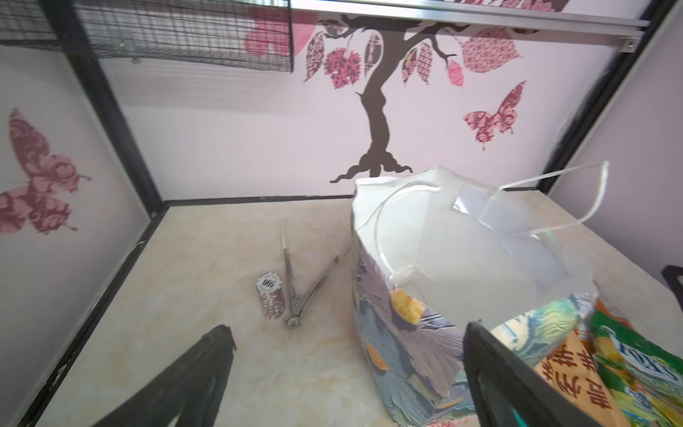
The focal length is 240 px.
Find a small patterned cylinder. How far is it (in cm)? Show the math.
Location: (269, 295)
Endpoints: (265, 272), (278, 318)
Span in pixels = sqrt((278 - 265)^2 + (318 - 272)^2) = 48 px
Physical span ≈ 7.7 cm
Distance = focal length * physical span / span in pixels = 240 * 7.7 / 48 = 38.5 cm
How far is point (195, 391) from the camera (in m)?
0.075
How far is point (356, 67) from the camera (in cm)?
54.3
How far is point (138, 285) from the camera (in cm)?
43.1
